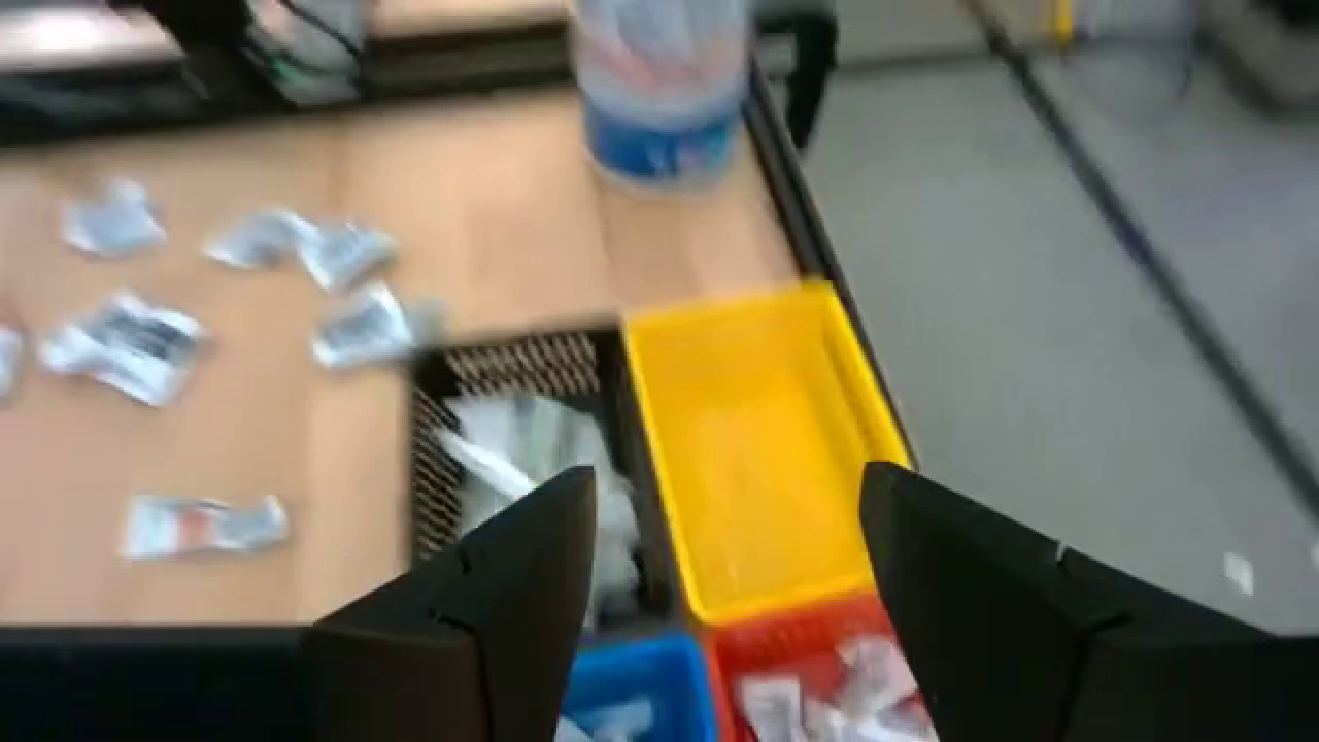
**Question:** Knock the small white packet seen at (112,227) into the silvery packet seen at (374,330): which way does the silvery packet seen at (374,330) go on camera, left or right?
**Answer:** right

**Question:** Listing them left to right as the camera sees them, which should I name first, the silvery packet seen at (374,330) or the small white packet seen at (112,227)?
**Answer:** the small white packet

